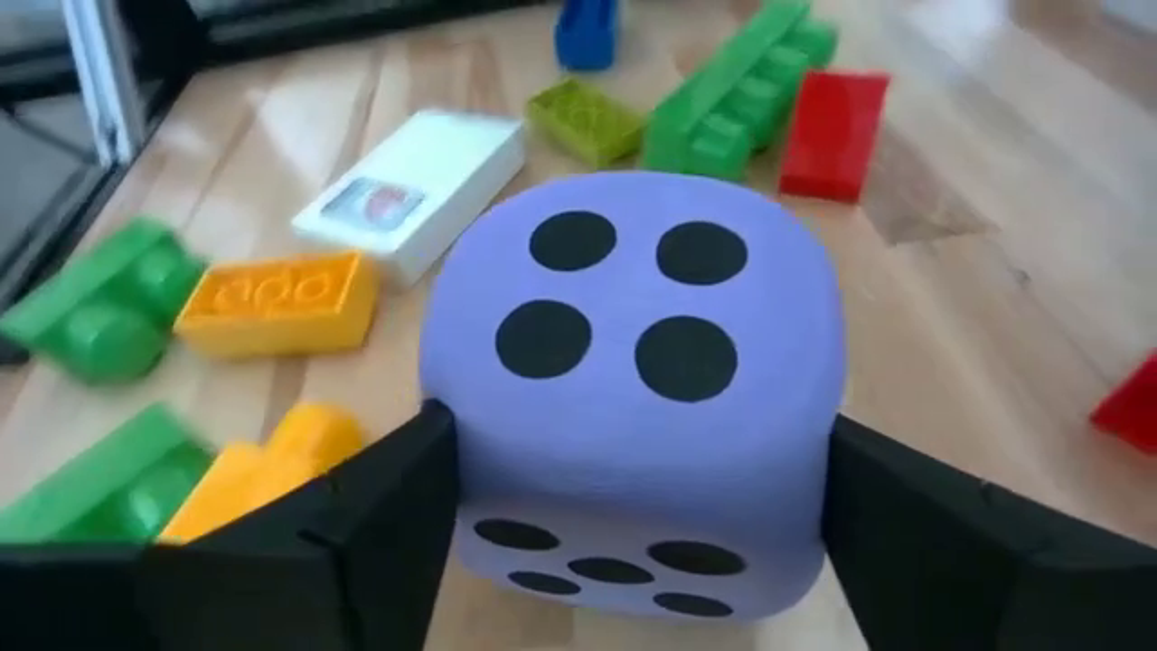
The span of the die from edge to edge is 2.7 in.
Judging by eye, the die is 3.7 in from the camera.
